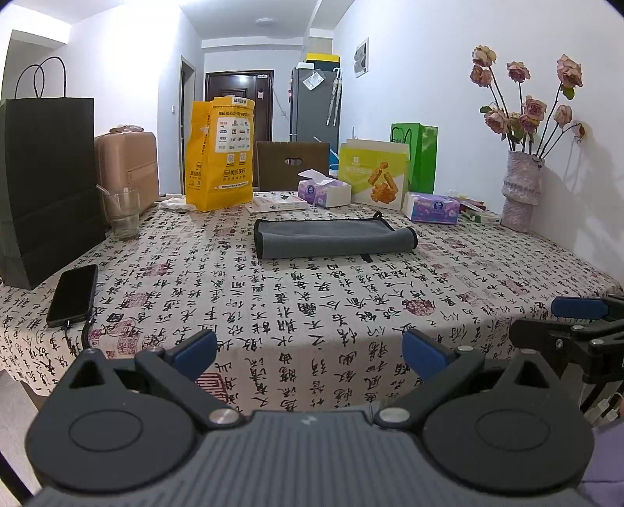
Point to a tissue box, then give the depth in centimetres. [325, 190], 77.7 cm
I need to know: is pixel [307, 128] nearer the camera than pixel [383, 316] is? nope
am i right that the table at pixel [312, 312] is further from camera than pixel [379, 468] yep
Locate a green bag with one point. [415, 156]
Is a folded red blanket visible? nope
Depth estimate for pixel [462, 41], please. I need it in centimetres. 90.2
Where in the image do you see the yellow-green carton, and how far from the camera (in centimetres)? [375, 174], 81.2 cm
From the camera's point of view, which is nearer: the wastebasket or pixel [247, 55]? wastebasket not found
